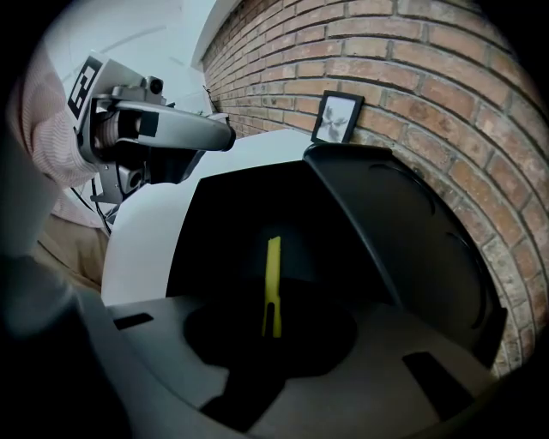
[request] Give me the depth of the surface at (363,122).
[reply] 236 millimetres
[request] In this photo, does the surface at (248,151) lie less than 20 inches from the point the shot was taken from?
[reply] yes
